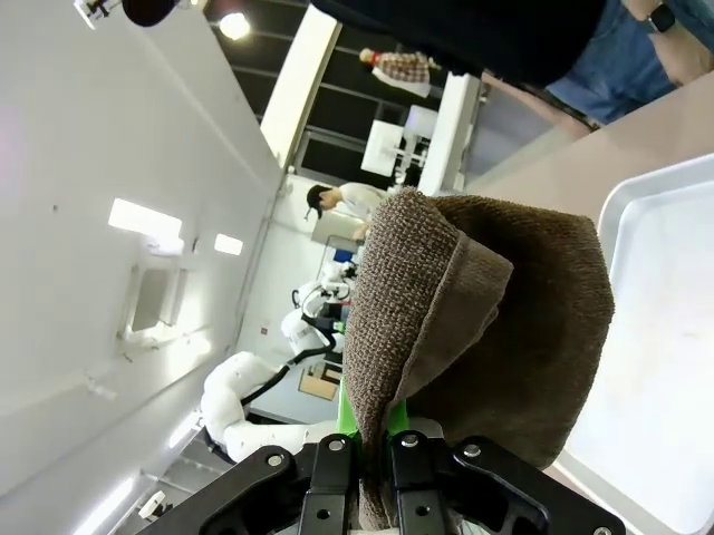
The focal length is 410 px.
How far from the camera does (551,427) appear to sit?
14.6 cm

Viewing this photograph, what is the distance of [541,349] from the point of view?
0.14 metres

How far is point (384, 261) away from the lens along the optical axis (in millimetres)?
112

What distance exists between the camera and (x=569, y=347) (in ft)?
0.45

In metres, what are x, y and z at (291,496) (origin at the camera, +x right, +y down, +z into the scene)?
(-0.015, 0.057, 0.097)

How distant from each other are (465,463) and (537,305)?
0.07 meters

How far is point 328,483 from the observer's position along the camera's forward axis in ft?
0.29

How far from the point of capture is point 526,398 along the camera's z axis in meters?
0.15

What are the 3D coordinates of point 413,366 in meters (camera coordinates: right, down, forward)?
(0.019, 0.025, 0.114)

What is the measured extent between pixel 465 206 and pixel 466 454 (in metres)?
0.08

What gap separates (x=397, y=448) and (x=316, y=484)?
24mm

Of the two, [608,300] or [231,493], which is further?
[608,300]

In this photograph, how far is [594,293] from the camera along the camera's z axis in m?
0.13

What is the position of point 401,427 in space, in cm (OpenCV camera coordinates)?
(1.6, 4.4, 11.5)

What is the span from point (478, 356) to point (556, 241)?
0.05 meters

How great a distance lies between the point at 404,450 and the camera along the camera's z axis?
100 mm

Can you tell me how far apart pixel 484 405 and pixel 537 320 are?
0.04 m

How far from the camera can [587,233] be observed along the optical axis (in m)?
0.13
